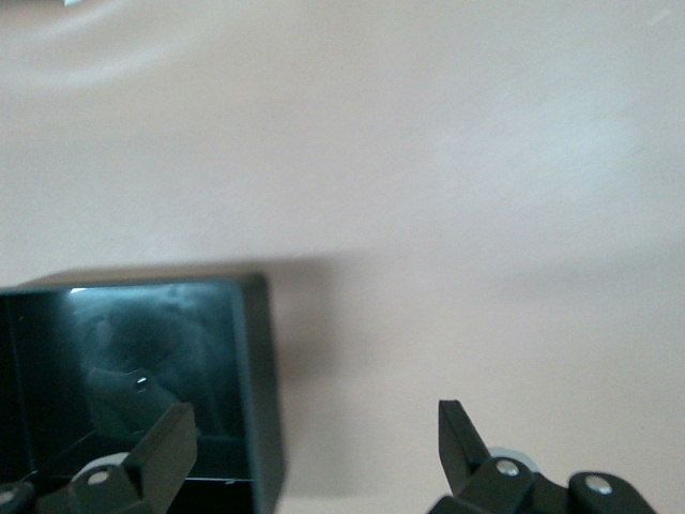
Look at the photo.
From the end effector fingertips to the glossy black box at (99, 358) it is 37.4 centimetres.
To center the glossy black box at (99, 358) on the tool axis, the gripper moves 24.9 centimetres left and 7.8 centimetres down.
